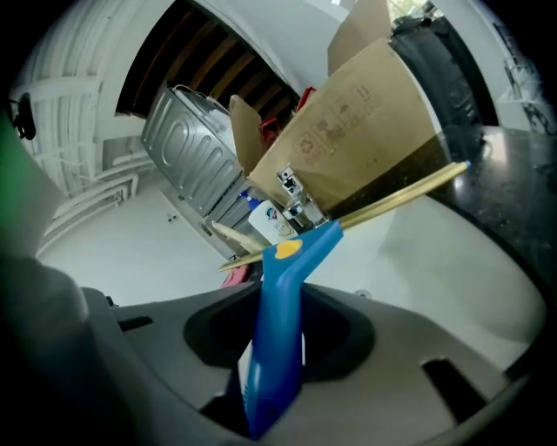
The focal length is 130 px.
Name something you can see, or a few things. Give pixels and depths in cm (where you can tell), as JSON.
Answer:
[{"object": "blade", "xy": [392, 199]}, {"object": "blue handle", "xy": [277, 332], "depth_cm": 7.5}]

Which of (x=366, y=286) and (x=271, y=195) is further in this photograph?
(x=271, y=195)

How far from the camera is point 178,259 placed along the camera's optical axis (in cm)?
167.8

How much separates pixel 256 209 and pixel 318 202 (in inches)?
6.99

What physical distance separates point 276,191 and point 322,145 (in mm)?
171

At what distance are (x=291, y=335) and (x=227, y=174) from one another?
0.700m

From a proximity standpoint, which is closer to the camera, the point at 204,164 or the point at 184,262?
the point at 204,164

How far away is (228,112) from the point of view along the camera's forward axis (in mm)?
764

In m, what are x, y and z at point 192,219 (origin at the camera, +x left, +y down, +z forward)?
(1.606, 0.016, 2.218)

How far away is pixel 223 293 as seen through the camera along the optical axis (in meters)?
0.071

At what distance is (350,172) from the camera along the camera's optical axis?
29.6cm

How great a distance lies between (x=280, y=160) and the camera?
31.1 cm

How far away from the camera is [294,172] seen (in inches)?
12.70

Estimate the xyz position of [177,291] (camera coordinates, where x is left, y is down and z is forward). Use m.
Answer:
(1.390, 1.007, 1.421)

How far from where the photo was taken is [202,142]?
576 mm

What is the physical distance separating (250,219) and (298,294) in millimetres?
260

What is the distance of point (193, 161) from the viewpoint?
62.9cm

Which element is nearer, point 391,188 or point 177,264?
point 391,188
